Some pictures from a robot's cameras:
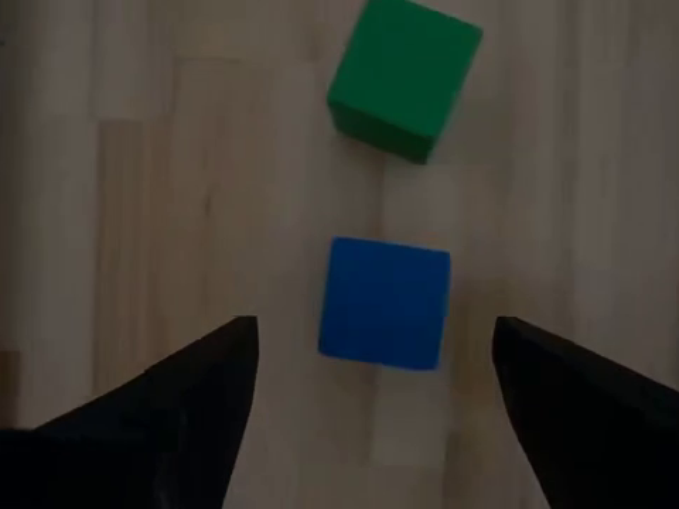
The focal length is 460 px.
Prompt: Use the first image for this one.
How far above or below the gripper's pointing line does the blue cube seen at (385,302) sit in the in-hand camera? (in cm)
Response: Up: 0.9 cm

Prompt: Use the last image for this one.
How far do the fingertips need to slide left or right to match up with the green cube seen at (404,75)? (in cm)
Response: Right: 0.5 cm

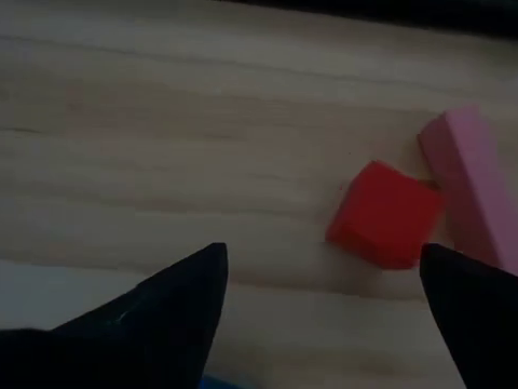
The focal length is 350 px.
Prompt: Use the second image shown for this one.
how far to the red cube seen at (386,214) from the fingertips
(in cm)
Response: 3.3 cm

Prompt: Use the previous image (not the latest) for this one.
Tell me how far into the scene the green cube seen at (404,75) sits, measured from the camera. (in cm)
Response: 11.0 cm

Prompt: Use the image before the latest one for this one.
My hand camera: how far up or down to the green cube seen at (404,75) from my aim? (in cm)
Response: Up: 5.9 cm

